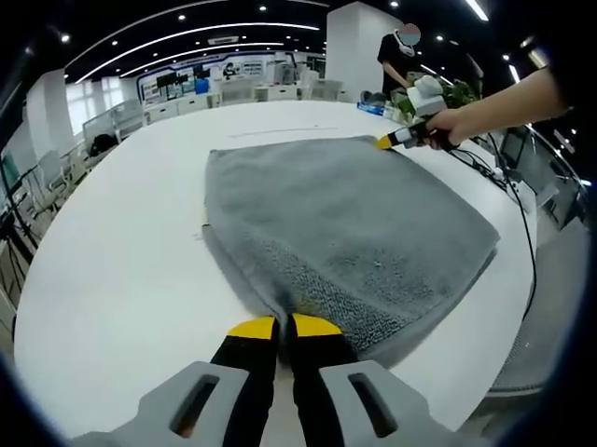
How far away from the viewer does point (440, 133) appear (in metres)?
0.254

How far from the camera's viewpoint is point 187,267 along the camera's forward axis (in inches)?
5.86

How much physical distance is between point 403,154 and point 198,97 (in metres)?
2.568

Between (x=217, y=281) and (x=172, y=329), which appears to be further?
(x=217, y=281)

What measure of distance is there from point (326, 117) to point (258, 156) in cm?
43.0

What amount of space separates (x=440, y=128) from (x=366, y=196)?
22.9cm

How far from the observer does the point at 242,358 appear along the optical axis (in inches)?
2.58

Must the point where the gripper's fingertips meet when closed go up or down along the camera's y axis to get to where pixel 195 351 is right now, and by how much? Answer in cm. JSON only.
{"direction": "down", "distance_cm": 3.1}

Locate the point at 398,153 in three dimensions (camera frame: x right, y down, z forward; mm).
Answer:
(221, -152, 345)

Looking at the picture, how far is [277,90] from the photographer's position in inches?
86.68

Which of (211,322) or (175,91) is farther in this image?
(175,91)

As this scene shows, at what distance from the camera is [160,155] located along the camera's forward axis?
13.64 inches

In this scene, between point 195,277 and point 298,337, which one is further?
point 195,277

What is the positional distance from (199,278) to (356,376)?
13.2cm

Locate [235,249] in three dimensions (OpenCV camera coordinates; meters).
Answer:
(-0.045, 0.018, 0.154)

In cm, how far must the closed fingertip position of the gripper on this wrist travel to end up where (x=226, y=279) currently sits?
5.2

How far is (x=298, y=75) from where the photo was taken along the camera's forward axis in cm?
270.8

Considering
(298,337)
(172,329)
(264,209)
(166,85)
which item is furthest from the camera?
(166,85)

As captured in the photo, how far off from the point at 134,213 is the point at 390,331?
0.298m

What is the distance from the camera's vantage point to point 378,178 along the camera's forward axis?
24.9 cm

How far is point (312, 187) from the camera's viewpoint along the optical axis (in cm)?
22.1

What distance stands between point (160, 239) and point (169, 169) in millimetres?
184

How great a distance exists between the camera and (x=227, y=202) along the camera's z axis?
0.199 m

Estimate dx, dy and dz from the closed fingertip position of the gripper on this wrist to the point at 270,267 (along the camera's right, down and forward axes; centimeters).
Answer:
(-1.2, -2.2, 1.2)

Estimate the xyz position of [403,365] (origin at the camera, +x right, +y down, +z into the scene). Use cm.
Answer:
(7.6, 9.4, 9.3)

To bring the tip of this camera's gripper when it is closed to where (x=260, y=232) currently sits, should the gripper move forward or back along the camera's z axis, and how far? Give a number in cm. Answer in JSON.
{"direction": "forward", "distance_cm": 4.0}

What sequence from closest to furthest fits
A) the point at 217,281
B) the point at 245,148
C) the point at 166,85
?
the point at 217,281, the point at 245,148, the point at 166,85
